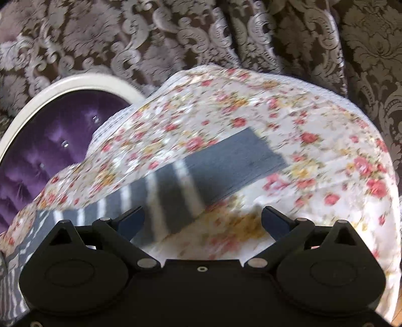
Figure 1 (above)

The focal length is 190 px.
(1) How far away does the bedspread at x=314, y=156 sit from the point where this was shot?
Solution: Around 6.9 in.
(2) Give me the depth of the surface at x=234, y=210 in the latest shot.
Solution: Around 6.4 in.
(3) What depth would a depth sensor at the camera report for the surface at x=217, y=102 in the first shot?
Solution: Around 12.3 in.
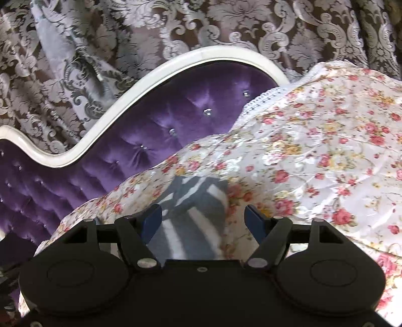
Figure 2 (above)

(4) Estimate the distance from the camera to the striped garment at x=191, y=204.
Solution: Around 10.4 in.
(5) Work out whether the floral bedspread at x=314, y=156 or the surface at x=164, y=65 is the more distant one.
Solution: The surface at x=164, y=65.
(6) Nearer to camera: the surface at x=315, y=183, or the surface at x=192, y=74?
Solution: The surface at x=315, y=183.
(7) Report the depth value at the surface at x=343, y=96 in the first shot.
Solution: Around 9.9 in.
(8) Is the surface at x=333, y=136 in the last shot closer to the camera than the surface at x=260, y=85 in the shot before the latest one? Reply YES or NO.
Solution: YES.
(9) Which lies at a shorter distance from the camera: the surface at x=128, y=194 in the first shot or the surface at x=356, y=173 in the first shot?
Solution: The surface at x=356, y=173 in the first shot.
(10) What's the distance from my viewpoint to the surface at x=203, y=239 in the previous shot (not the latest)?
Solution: Around 5.9 in.
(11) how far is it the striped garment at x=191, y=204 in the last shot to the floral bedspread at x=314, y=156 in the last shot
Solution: Around 7.3 in.
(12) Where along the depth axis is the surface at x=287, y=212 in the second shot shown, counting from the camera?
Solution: Around 7.5 in.
